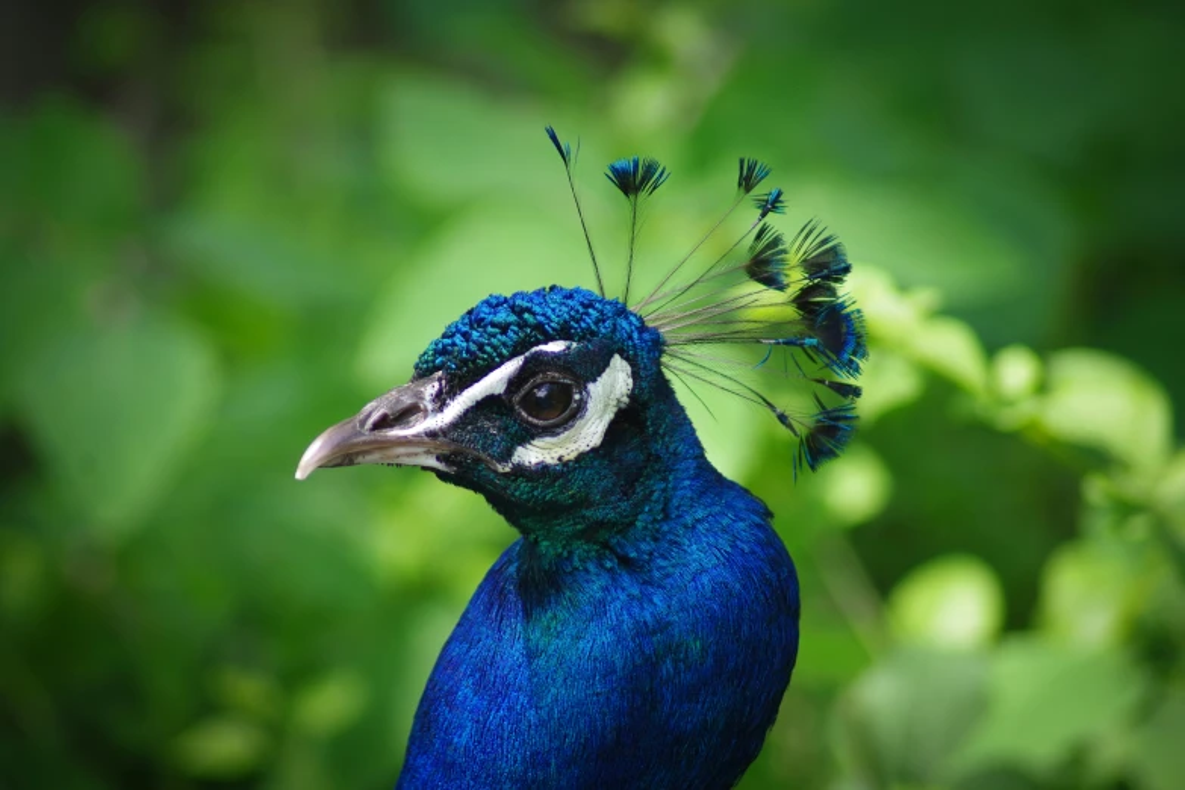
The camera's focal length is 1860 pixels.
- The peacock nearer to the lens than the point at (855,501)? Return JSON.
- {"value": true}
- How much distance separates the camera from the point at (1129,645) (inches)? Return JSON.
- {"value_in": 22.0}
- Compute the depth of the point at (165,377) in camera coordinates. Measure in inches. Return JSON.
- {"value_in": 23.5}
